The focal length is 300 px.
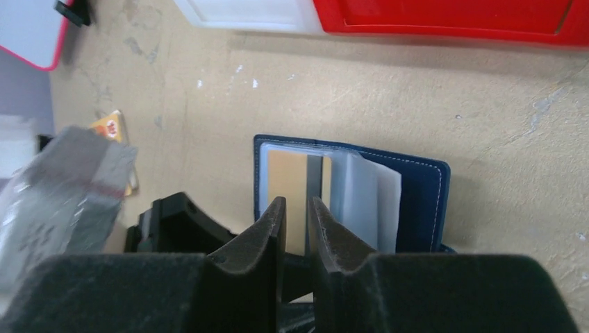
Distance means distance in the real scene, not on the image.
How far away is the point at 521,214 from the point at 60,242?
195 mm

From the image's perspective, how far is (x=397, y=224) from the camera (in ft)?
0.597

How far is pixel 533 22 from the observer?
4.39 inches

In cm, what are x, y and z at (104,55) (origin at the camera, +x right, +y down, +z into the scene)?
(-25.3, -15.1, 38.5)

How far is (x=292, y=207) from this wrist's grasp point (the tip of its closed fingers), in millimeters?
78

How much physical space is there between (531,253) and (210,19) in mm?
246

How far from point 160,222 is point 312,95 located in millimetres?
130

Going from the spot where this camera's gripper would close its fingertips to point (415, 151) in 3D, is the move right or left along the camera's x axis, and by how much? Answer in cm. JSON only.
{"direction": "right", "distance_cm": 7.1}

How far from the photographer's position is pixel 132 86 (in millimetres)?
356

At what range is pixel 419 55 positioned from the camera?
6.71 inches

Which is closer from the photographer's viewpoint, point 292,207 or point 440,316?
point 440,316

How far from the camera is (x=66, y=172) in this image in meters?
0.082

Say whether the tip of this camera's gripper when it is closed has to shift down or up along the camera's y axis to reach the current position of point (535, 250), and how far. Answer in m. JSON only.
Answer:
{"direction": "down", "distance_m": 0.025}

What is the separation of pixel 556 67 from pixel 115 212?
190 millimetres

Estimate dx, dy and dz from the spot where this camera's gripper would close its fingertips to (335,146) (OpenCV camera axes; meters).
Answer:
(0.026, -0.033, 0.058)

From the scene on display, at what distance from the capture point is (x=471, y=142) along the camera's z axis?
0.162 m

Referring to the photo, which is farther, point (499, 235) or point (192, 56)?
point (192, 56)

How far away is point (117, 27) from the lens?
1.176 ft

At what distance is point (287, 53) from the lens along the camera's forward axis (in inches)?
8.75

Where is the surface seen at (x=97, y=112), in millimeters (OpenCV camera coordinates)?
(-286, -84, 421)

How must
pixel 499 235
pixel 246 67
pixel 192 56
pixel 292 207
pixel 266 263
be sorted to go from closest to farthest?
pixel 266 263 < pixel 499 235 < pixel 292 207 < pixel 246 67 < pixel 192 56

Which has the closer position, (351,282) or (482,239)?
(351,282)

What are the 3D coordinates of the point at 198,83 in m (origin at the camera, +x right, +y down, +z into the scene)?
(-0.097, -0.084, 0.286)

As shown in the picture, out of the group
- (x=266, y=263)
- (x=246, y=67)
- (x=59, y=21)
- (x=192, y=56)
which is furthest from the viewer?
(x=59, y=21)

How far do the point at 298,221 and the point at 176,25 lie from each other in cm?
22.7

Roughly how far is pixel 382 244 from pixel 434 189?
47mm

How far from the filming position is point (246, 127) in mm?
257
